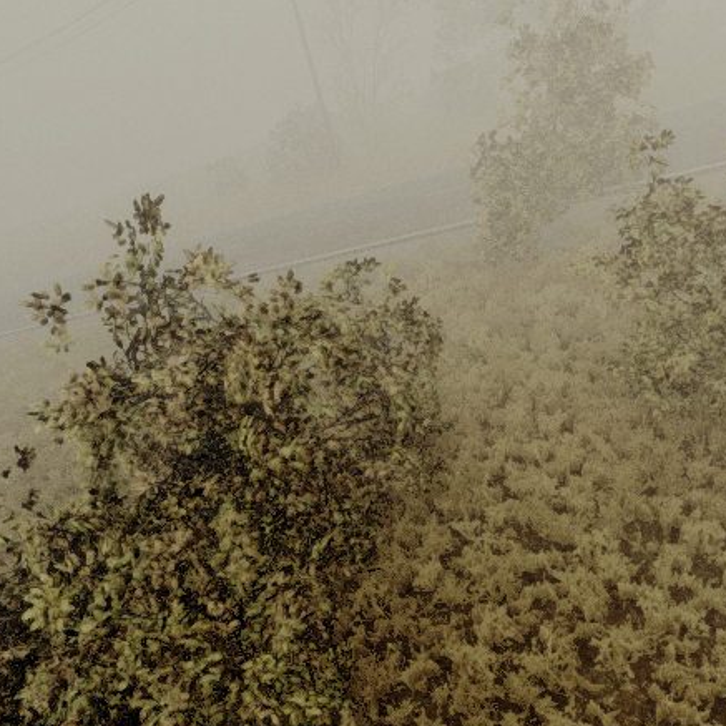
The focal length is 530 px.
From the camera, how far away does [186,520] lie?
537 centimetres

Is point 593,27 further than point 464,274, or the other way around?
point 464,274

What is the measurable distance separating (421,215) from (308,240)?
15.5 feet

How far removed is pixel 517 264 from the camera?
14.3 metres

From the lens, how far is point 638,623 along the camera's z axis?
6444 mm

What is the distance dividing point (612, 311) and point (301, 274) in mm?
11136

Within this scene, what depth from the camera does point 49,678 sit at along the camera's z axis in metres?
4.19

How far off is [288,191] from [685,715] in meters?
29.6

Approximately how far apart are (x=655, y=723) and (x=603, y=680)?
0.62m

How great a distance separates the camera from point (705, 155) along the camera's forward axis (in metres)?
17.5

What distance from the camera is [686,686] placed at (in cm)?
577

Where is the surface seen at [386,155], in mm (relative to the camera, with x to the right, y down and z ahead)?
(1190, -11265, 30911)

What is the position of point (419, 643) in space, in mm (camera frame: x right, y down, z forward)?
(758, 3797, 6838)

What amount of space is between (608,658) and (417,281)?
1134 cm

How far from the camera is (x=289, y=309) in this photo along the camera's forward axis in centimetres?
535

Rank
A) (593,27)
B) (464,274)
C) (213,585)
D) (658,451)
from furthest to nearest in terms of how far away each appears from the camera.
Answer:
(464,274) → (593,27) → (658,451) → (213,585)

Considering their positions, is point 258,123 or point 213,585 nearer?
point 213,585

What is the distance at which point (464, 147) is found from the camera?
27.2m

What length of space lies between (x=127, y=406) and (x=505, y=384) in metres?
7.98

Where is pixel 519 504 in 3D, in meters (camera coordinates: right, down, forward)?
(2.41, 2.21, 8.17)

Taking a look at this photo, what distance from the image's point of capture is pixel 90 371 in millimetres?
5022

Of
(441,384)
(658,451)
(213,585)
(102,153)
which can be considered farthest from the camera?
(102,153)

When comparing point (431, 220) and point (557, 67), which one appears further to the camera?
point (431, 220)
